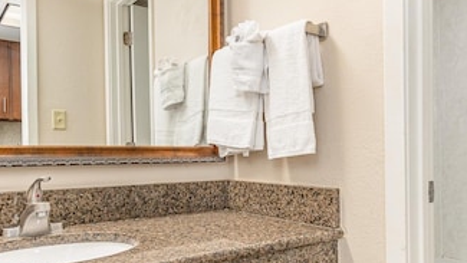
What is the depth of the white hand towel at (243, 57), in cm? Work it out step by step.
Edges: (245, 21), (248, 93)
Actual span ≈ 22.8 cm
Span in the image = √((248 - 245)² + (93 - 21)²) = 72 px
Focal length ≈ 410 px
Depth = focal length × actual span / span in the image = 410 × 22.8 / 72 = 129.8 cm
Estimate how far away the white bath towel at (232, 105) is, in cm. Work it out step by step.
Edges: (227, 45), (231, 154)
Actual span ≈ 37.3 cm
Span in the image = √((231 - 227)² + (154 - 45)²) = 109 px
Depth = focal length × actual span / span in the image = 410 × 37.3 / 109 = 140.3 cm
